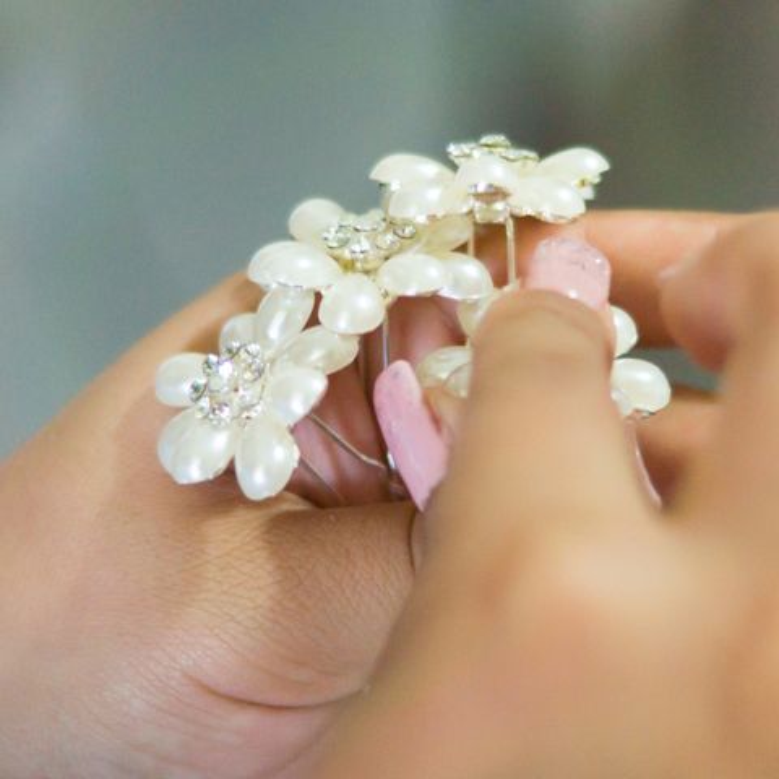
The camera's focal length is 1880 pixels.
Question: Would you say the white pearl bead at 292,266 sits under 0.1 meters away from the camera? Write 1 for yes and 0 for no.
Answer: 0

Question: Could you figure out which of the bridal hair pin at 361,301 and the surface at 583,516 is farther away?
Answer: bridal hair pin at 361,301

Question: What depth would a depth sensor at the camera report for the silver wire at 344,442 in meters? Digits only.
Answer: 0.226

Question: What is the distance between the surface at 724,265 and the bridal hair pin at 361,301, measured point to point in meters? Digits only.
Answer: 0.072

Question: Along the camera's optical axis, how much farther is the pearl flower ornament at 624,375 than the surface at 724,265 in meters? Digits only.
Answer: 0.065

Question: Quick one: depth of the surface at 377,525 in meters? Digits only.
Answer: 0.211

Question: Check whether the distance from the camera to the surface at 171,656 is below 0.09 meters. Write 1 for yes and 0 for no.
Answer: 0

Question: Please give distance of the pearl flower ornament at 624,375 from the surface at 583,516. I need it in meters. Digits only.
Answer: 0.076

